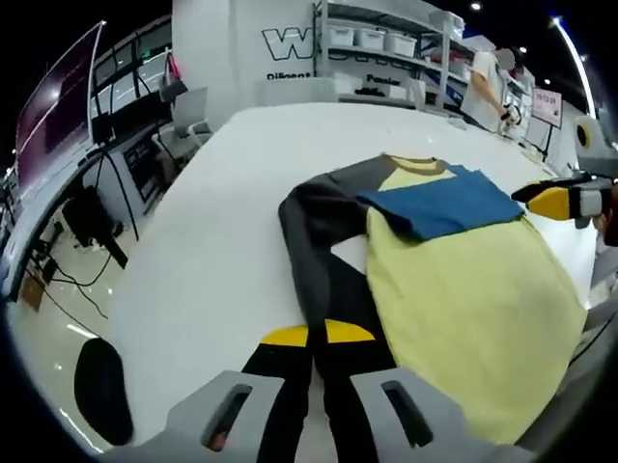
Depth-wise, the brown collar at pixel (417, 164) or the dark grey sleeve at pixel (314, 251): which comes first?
The dark grey sleeve.
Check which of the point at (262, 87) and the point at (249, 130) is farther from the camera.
I think the point at (262, 87).
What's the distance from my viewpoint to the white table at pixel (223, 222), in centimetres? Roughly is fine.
About 22 cm.
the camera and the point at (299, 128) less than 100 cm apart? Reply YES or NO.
YES.
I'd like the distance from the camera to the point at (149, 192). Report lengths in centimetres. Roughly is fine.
Approximately 153 cm.
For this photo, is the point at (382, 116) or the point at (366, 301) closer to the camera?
The closer one is the point at (366, 301).
